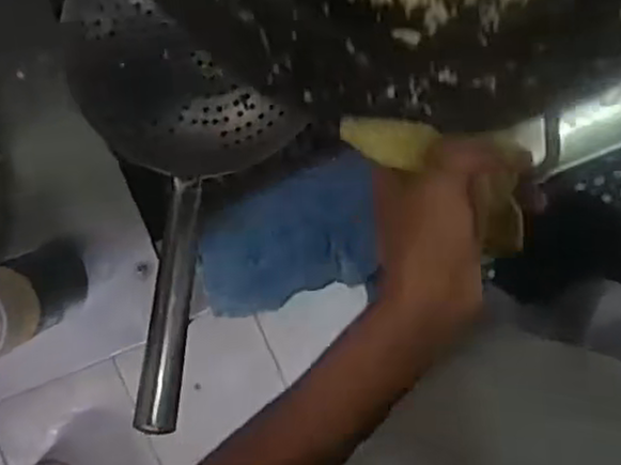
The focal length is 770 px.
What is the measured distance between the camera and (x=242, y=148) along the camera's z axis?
0.683 meters

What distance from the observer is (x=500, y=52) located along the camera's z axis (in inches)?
21.86

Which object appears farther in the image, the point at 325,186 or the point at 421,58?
the point at 325,186

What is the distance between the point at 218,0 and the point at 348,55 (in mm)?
101

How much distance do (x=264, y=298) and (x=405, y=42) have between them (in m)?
0.260

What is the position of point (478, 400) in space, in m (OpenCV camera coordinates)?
(0.078, 0.078, 0.373)

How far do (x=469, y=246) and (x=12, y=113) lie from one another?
1.511ft

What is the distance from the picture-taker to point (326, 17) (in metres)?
0.558

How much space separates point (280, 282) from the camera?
0.687 metres

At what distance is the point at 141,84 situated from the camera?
70.0 centimetres

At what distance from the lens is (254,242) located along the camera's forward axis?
2.230 feet

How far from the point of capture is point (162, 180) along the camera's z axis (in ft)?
2.181

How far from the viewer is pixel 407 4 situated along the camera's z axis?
57.1cm

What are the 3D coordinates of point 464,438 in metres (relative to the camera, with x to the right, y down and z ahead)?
(0.064, 0.086, 0.336)

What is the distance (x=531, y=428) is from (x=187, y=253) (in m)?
0.381

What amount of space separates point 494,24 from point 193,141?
0.278 meters

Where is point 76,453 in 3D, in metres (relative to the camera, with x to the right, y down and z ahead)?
(-0.512, 0.480, 1.673)

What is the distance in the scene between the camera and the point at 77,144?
78.6cm

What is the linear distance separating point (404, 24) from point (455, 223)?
0.616ft
